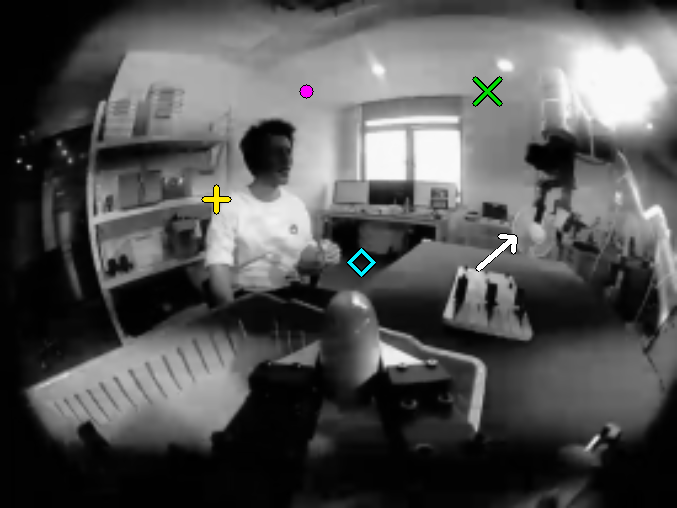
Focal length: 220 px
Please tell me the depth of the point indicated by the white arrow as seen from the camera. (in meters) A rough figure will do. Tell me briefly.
1.2 m or so.

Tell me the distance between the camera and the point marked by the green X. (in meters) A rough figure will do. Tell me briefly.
Roughly 1.9 m.

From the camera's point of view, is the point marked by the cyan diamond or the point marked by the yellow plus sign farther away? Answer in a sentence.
The point marked by the cyan diamond is further away.

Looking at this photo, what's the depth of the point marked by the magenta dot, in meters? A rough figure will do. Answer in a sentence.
I'd estimate 2.5 m.

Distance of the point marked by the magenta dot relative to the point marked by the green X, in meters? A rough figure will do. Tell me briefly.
Approximately 2.5 m.

